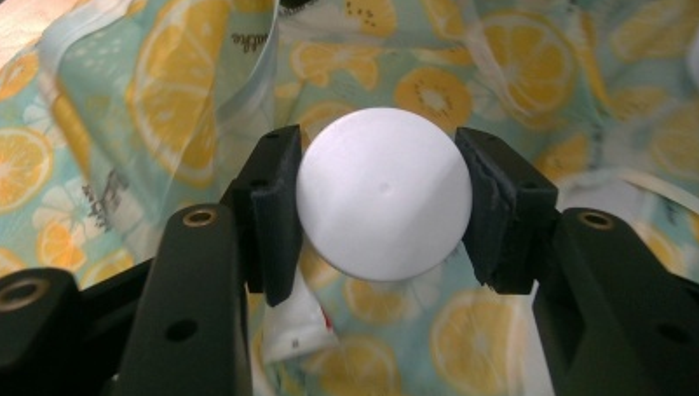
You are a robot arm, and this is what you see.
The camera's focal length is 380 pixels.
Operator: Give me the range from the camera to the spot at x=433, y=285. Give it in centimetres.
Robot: 19.7cm
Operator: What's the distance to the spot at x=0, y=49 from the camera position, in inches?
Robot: 10.5in
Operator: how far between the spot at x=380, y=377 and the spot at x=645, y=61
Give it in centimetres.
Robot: 20.5cm
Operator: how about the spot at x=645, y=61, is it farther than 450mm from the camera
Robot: No
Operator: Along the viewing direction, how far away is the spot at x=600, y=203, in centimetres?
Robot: 21.5cm
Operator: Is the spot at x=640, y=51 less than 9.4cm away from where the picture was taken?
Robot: No
